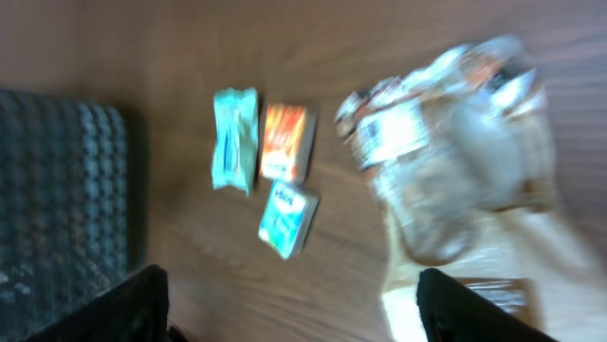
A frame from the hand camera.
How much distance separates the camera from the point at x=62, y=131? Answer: 44.4cm
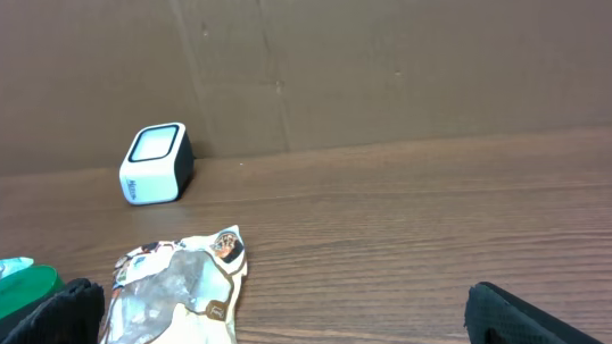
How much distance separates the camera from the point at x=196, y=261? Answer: 37.2cm
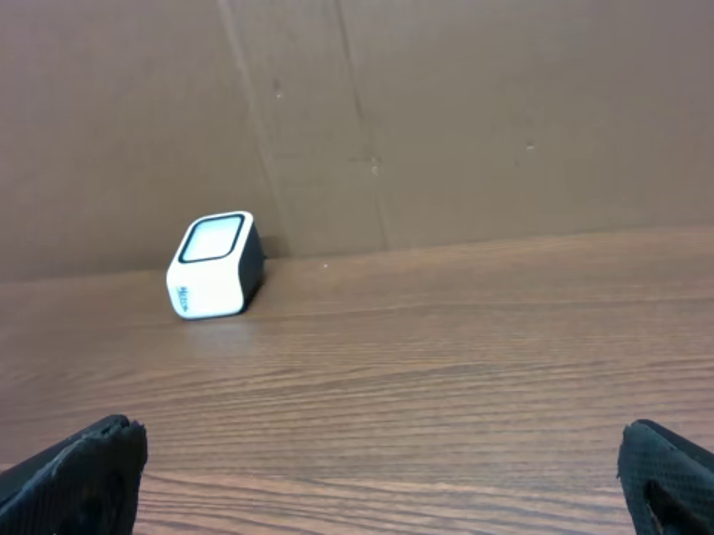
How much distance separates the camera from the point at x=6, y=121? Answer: 76.2cm
